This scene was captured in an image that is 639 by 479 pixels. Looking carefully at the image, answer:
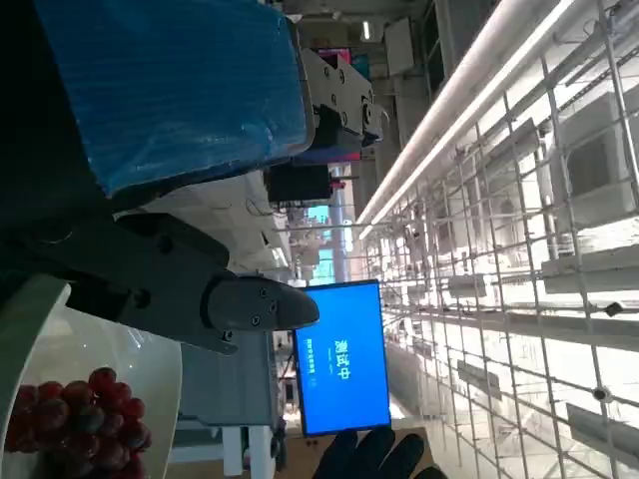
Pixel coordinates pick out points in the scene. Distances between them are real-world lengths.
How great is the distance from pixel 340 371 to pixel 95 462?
1184 millimetres

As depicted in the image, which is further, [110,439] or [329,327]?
[329,327]

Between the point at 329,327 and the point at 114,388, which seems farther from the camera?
the point at 329,327

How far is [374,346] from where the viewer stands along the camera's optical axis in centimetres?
140.1

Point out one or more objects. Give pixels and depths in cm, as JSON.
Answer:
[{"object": "grapes", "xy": [80, 424], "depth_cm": 24.8}]

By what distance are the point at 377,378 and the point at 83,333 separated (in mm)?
1194

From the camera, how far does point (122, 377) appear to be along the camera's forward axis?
15.50 inches

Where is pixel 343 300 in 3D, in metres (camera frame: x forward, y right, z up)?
(1.414, 0.093, -0.212)

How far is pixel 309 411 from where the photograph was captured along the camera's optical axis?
1.340 metres

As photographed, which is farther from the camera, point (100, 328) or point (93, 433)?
point (100, 328)

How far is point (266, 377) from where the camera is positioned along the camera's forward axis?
1.107m

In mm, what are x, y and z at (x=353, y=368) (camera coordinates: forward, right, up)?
(1384, 127, -448)

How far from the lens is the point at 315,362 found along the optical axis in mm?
1376

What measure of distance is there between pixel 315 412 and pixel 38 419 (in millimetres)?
1221

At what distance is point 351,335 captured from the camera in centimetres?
140.1

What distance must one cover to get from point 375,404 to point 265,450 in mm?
403

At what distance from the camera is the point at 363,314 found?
1.415 meters

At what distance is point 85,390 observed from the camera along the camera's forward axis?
263 millimetres
